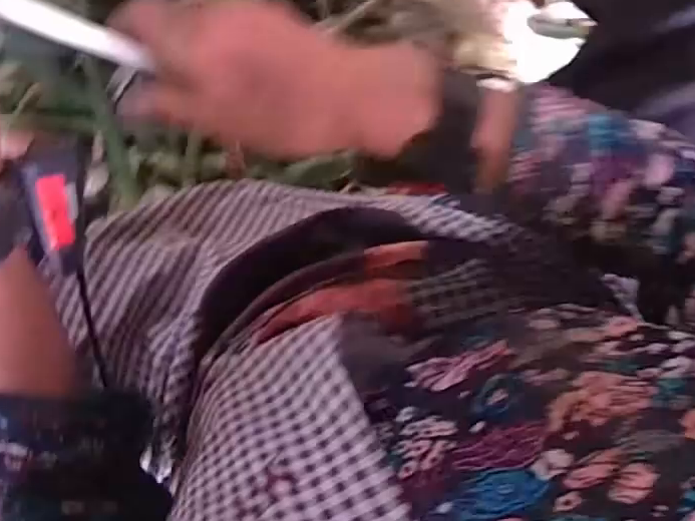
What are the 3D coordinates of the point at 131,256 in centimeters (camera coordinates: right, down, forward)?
(-16.0, 0.3, 43.7)

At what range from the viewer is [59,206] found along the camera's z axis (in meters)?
0.282

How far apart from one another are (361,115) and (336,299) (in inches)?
4.63

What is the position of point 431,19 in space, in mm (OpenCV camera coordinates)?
(81, -241, 580)

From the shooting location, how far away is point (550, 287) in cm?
34.9

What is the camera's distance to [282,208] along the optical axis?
1.754ft

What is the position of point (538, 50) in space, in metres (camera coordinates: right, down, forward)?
(0.228, -0.251, 0.682)

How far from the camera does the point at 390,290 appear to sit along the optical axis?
0.346 metres

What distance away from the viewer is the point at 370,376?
0.279 m

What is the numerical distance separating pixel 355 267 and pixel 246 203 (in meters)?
0.193

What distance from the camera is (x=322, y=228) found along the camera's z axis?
434 millimetres

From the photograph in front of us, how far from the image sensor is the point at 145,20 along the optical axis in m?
0.284

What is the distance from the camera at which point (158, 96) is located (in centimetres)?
28.9

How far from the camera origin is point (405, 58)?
10.52 inches
